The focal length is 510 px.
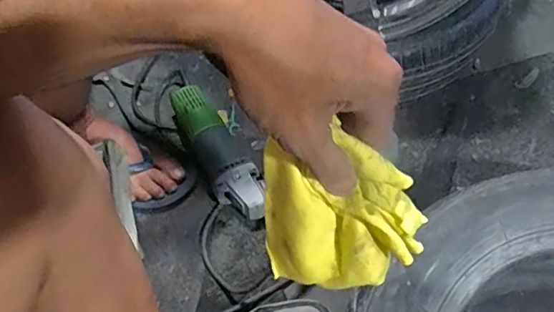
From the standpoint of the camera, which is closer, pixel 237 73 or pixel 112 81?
pixel 237 73

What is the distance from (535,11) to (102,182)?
91.6 cm

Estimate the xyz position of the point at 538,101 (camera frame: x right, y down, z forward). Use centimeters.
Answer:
(43.1, -9.0, 84.3)

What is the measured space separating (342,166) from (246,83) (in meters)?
0.087

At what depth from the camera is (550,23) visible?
937mm

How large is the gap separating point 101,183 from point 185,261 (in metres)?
0.422

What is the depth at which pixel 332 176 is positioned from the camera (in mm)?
280

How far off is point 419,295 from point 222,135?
39.6 cm

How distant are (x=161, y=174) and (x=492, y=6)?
1.846 ft

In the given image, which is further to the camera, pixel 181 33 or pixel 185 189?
pixel 185 189

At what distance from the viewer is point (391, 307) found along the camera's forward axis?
494 mm

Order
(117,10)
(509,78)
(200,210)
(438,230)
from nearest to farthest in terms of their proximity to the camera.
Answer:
1. (117,10)
2. (438,230)
3. (200,210)
4. (509,78)

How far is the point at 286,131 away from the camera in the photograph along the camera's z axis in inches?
9.26

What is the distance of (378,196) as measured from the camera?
0.296 meters

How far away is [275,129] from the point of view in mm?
233

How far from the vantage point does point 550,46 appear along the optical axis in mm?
908

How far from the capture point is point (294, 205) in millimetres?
301

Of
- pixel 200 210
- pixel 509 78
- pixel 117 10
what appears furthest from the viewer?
pixel 509 78

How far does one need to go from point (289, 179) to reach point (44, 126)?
0.439 ft

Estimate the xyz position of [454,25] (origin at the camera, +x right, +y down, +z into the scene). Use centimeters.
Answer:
(25.2, -18.5, 72.6)

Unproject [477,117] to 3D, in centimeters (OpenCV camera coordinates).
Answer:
(32.1, -6.3, 82.2)

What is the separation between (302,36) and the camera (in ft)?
0.690

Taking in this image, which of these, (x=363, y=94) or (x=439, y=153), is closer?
(x=363, y=94)
